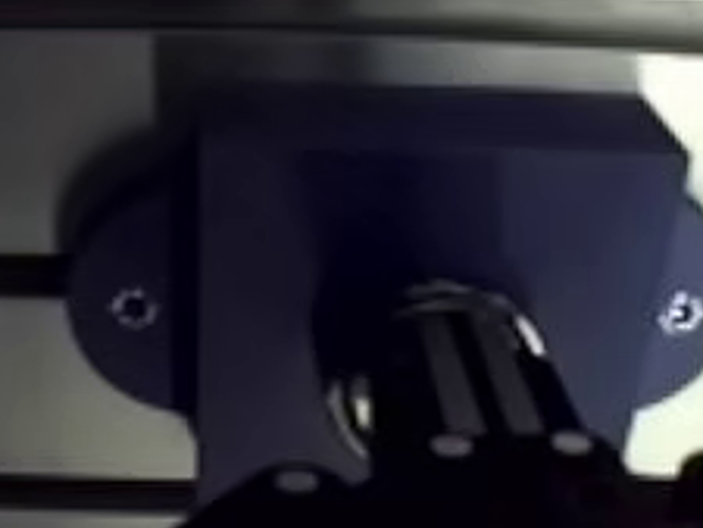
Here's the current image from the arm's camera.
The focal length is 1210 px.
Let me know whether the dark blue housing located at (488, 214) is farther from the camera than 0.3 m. No
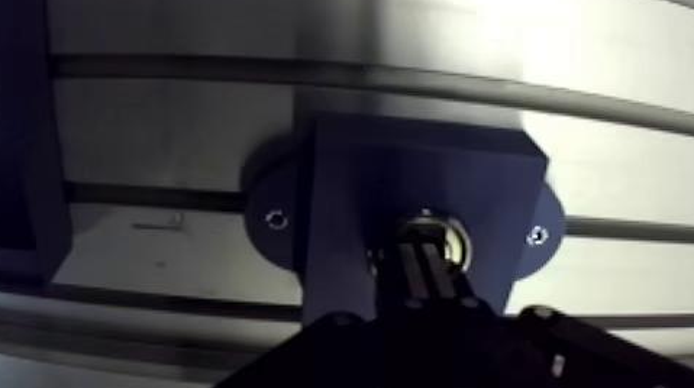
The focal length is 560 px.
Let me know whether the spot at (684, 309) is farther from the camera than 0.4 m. No
